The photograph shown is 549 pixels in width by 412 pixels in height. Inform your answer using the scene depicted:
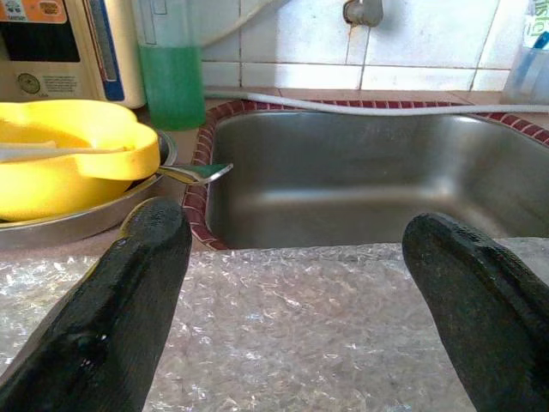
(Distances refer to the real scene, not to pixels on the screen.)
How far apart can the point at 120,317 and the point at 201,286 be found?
0.104 m

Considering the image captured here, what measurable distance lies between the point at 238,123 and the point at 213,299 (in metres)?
0.337

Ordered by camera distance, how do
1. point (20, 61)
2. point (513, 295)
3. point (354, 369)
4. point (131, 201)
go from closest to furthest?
1. point (513, 295)
2. point (354, 369)
3. point (131, 201)
4. point (20, 61)

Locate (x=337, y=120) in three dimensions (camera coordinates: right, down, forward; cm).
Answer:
(8.1, -11.7, 48.9)

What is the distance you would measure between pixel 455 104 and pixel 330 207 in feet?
0.774

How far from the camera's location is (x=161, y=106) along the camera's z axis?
1.176 ft

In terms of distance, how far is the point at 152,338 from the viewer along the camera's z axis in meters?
0.073

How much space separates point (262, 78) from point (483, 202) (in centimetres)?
37.4

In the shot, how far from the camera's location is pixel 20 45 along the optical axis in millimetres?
318

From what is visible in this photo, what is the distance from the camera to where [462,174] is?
526 mm

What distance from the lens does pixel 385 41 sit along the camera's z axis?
1.730ft

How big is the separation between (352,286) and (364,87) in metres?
0.465

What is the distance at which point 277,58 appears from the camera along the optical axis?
521mm

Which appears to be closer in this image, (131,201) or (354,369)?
(354,369)

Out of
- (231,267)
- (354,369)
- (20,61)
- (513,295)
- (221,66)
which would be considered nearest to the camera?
(513,295)

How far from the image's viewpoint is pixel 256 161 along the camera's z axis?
1.617 feet

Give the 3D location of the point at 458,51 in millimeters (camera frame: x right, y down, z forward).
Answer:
(282, -242, 549)

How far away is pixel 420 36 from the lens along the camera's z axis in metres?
0.530

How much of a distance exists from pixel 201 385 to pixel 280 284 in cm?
5.7

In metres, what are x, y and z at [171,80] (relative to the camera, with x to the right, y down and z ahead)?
(-0.107, -0.123, 0.345)

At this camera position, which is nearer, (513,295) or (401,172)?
(513,295)

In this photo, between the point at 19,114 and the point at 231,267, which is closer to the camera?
the point at 231,267

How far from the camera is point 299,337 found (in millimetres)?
141
